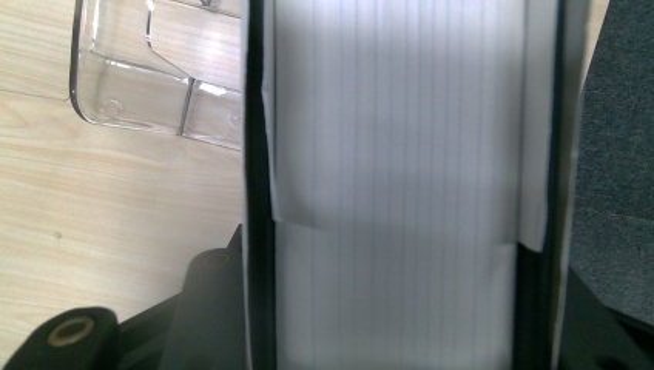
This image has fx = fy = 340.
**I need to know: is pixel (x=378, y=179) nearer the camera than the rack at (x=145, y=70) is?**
yes

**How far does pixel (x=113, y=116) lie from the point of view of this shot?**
about 26.7 centimeters

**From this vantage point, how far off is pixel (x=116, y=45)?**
about 25.9 centimeters

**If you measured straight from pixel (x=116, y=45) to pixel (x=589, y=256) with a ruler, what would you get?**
about 131.4 centimeters

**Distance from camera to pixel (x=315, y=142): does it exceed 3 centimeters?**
yes

